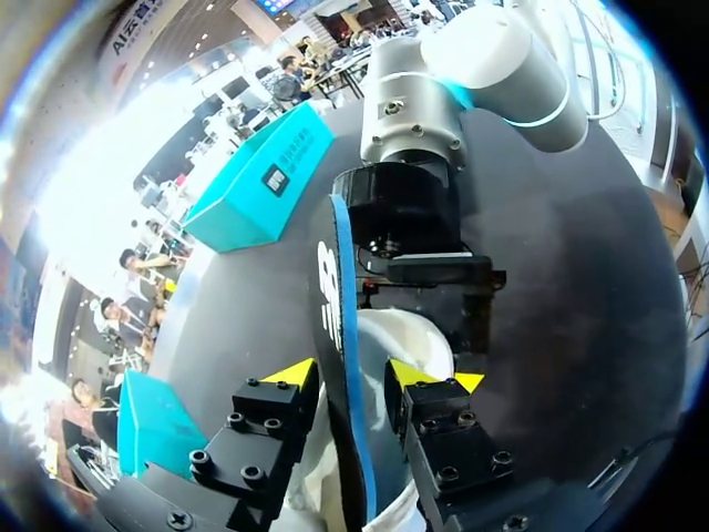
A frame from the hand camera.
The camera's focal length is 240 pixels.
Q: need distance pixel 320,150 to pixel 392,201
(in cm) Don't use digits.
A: Fifty-two centimetres
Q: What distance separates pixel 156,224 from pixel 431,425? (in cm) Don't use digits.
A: Five hundred sixteen centimetres
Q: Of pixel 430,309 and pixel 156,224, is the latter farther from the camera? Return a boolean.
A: True
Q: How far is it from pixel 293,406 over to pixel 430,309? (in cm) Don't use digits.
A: Eighteen centimetres
